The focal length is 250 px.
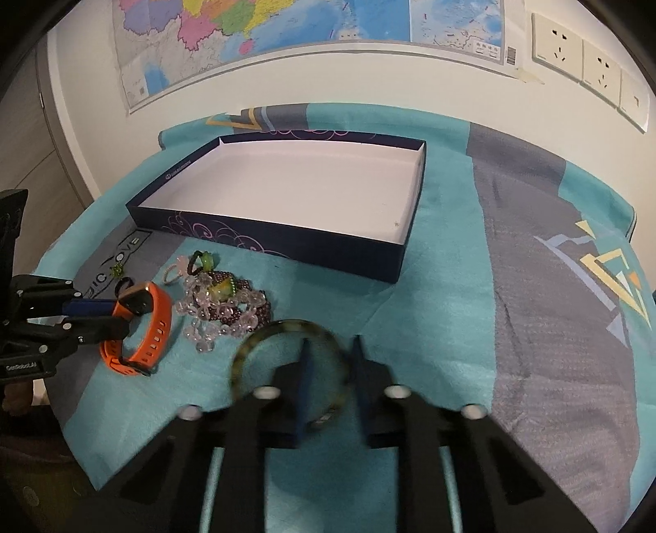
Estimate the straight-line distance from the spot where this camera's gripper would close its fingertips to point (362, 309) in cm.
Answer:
3.1

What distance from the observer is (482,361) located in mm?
113

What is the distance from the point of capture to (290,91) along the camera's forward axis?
0.334 metres

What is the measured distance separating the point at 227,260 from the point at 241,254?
0.039ft

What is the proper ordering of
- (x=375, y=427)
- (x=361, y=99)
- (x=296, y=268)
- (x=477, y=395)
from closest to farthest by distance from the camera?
(x=375, y=427), (x=477, y=395), (x=296, y=268), (x=361, y=99)

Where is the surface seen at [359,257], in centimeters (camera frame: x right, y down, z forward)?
(1.8, -1.5, 14.5)

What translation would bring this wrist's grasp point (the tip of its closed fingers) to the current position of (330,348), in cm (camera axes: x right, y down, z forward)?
(-0.1, -0.3, 0.0)

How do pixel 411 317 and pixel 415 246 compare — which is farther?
pixel 415 246

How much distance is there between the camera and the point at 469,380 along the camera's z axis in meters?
0.108

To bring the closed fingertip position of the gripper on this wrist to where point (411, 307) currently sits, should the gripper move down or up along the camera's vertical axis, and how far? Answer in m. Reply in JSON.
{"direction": "up", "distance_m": 0.023}

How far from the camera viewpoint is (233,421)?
6.2 centimetres

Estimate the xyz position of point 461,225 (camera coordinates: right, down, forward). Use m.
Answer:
(0.110, -0.048, 0.184)

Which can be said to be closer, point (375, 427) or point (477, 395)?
point (375, 427)

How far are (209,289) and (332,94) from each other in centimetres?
36.1

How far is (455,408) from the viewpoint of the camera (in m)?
0.100

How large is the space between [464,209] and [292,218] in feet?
0.503

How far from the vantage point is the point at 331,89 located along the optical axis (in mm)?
313

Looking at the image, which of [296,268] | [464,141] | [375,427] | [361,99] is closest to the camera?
[375,427]

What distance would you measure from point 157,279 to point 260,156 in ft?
0.693

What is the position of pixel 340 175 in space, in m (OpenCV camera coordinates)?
(0.011, -0.111, 0.242)

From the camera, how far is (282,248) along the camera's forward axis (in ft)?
0.540

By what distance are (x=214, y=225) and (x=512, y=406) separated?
0.225 meters

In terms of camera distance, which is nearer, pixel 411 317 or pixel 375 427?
pixel 375 427

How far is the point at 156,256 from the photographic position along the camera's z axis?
0.193m

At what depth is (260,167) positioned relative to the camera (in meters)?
0.273

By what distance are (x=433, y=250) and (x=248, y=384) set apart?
14.9cm

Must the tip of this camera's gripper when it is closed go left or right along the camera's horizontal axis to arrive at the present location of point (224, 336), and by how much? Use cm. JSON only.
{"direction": "left", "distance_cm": 6.4}
